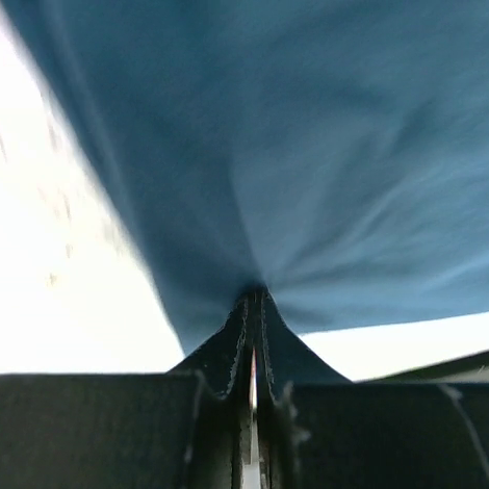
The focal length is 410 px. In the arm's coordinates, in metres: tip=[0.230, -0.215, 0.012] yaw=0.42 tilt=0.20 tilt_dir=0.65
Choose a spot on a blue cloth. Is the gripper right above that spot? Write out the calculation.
Blue cloth: at (336, 156)
Going straight down, the gripper lands at: (250, 287)
Error right in the image ≈ 0.025 m
Error up in the image ≈ 0.058 m
Image right, in the arm's axes = (cos(yaw), sin(yaw)) = (cos(0.42), sin(0.42)) = (0.913, 0.408)
Image up, in the arm's axes = (-sin(yaw), cos(yaw)) = (-0.408, 0.913)
Move = error right × image right + error up × image up = 0.025 × (0.913, 0.408) + 0.058 × (-0.408, 0.913) = (-0.001, 0.063) m
New position = tip + move = (0.230, -0.215) + (-0.001, 0.063) = (0.229, -0.152) m
Length of the move = √((-0.001)² + 0.063²) = 0.063 m
Lined up (within 0.02 m)? 0.063 ≥ 0.02, so no
